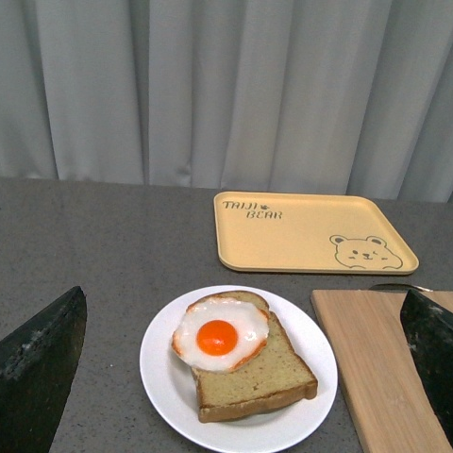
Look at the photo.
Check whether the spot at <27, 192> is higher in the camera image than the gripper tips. Yes.
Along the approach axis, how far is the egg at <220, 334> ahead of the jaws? About 7.5 inches, forward only.
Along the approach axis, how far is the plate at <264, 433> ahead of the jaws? About 4.5 inches, forward only.
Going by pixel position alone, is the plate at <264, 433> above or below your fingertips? In the shot, the plate at <264, 433> is below the fingertips.
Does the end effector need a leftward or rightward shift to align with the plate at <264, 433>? Right.
